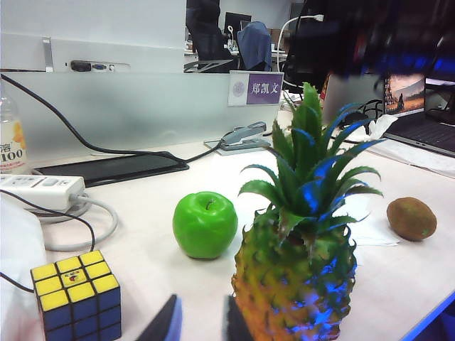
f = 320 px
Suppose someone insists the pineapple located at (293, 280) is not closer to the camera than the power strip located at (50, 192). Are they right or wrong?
Wrong
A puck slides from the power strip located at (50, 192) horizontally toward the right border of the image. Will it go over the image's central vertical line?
Yes
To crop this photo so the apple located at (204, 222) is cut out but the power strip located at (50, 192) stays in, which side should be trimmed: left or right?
Right
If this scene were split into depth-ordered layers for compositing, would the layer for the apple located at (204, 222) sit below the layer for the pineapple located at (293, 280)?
Yes
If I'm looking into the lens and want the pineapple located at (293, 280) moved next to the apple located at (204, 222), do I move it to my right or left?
Right
